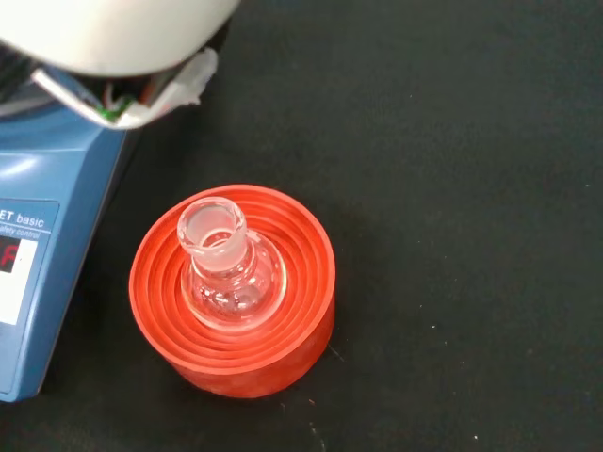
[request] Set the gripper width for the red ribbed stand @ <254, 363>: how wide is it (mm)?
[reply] Around 102 millimetres
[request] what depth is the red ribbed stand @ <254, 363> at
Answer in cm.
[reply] Around 24.7 centimetres
